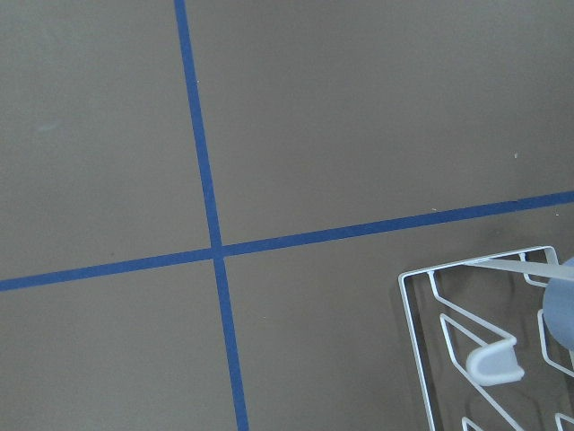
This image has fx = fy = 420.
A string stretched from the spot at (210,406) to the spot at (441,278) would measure 23.4cm.
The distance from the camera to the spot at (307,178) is 37.7cm.
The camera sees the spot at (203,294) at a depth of 37.7cm.
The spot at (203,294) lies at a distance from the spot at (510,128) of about 31.3cm.
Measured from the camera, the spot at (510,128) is 36.9cm away.
